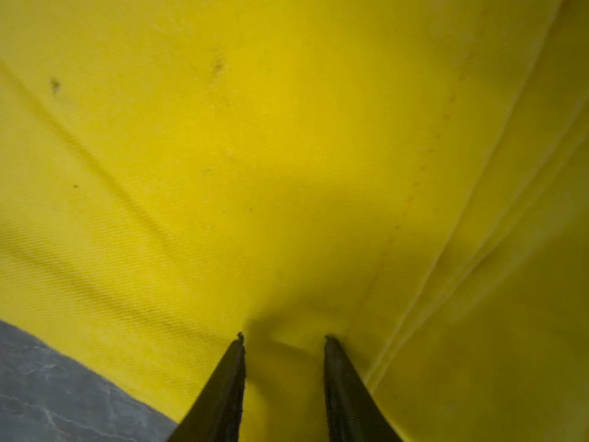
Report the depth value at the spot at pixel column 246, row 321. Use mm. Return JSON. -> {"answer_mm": 98}
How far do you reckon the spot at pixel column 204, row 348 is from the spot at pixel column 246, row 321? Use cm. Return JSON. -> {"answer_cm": 2.2}
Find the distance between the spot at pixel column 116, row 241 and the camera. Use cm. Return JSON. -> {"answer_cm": 9.6}
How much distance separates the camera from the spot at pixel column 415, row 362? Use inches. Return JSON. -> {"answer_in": 3.9}
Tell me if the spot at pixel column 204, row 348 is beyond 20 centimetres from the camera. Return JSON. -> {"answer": false}
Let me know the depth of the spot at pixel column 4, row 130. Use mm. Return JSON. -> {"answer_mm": 92}
